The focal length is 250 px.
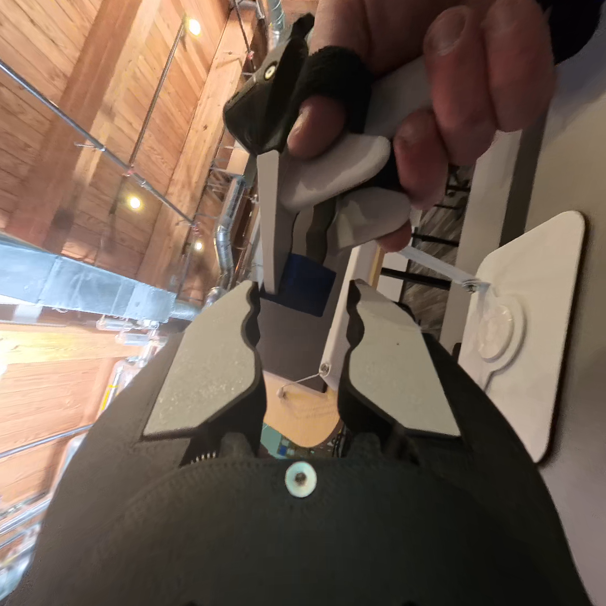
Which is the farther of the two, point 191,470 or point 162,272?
point 162,272

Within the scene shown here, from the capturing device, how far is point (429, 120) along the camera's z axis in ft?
0.380

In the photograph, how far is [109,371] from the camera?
2970mm

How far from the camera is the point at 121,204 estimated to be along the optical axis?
8.824 ft

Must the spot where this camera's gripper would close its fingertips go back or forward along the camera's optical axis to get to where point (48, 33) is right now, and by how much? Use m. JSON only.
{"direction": "forward", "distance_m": 1.701}

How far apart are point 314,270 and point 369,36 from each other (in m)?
0.104

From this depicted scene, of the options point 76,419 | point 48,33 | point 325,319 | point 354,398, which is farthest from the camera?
point 76,419

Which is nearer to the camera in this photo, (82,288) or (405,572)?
(405,572)

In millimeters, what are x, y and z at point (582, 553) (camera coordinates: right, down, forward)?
(170, 153, 155)

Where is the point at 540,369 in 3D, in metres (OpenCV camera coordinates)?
(0.200, 0.056, 0.214)

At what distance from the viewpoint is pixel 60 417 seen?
2638mm

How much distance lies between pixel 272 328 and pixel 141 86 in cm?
351.8

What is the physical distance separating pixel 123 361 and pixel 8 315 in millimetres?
1112

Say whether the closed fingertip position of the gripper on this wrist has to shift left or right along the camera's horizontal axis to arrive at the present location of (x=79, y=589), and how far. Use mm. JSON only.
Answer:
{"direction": "left", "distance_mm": 33}

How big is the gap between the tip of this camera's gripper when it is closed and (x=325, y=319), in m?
0.149

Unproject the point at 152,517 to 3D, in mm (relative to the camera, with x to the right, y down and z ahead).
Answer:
(-26, 37, 44)

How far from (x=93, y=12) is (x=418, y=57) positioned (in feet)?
11.306

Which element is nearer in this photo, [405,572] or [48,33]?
[405,572]

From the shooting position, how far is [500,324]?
27.1 centimetres

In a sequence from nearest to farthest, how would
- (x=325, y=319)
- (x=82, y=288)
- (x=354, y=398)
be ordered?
(x=354, y=398), (x=325, y=319), (x=82, y=288)

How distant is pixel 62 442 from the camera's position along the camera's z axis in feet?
8.865

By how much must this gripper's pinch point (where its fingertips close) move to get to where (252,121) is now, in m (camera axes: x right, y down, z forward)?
(-0.039, -0.126, 0.048)

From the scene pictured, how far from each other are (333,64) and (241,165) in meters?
3.774

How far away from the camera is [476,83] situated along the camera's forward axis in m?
0.101

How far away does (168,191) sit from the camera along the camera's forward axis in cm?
319.6

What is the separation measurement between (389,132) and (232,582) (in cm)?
16.3

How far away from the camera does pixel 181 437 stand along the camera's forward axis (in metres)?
0.060
